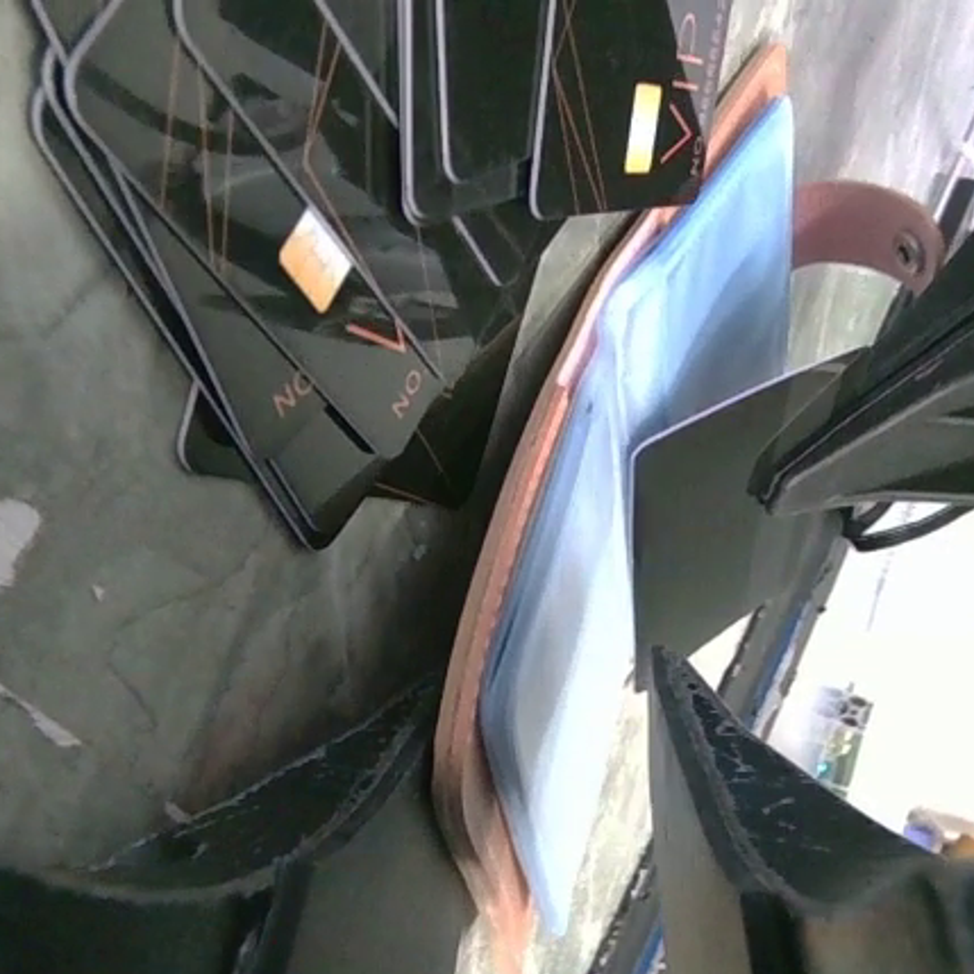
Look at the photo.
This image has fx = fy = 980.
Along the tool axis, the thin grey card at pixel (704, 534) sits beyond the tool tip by 5.8 cm.
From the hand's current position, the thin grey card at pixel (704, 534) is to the right.
